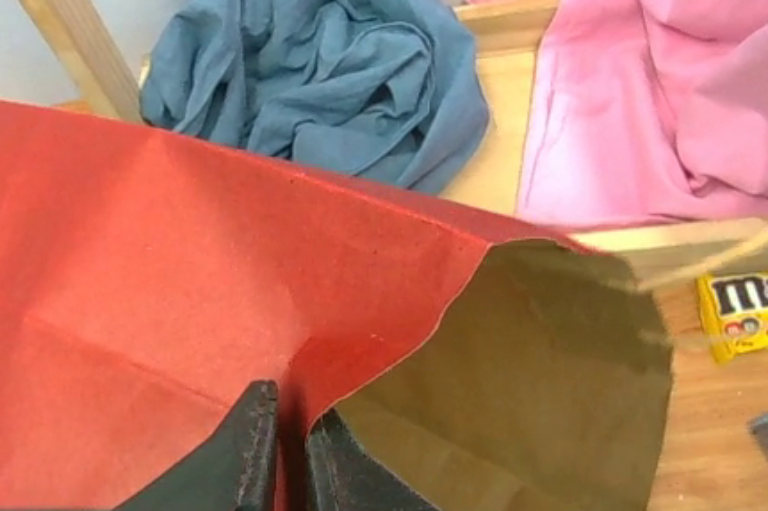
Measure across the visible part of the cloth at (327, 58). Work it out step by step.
True size ≈ 22.4 cm
Opposite edges: (172, 21), (482, 95)
Size in the image = √((482 - 172)² + (95 - 21)²) = 319 px
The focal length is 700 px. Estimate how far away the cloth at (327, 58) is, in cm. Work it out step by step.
Depth = focal length × true size / size in the image = 700 × 22.4 / 319 = 49.2 cm
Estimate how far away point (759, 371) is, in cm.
45.6
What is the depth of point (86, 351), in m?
0.178
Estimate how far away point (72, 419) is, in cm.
17.1
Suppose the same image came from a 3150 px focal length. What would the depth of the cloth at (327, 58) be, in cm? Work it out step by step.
Depth = focal length × true size / size in the image = 3150 × 22.4 / 319 = 221.2 cm
